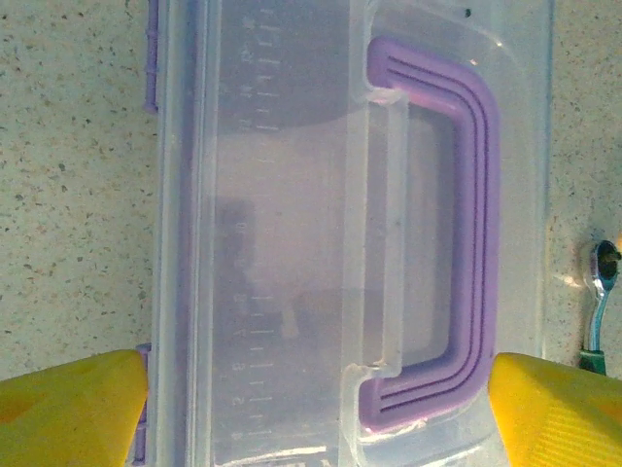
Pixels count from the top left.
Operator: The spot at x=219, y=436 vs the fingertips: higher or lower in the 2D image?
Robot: In the 2D image, the spot at x=219, y=436 appears lower than the fingertips.
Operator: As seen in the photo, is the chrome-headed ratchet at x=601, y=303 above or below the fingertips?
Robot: In the photo, the chrome-headed ratchet at x=601, y=303 is above the fingertips.
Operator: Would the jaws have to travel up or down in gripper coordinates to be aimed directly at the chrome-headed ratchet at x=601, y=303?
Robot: Shift down.
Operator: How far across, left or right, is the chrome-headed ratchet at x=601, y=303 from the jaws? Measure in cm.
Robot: About 23.2 cm right, I think.
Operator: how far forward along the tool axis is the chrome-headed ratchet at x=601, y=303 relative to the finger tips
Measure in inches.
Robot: Around 7.2 in to go.
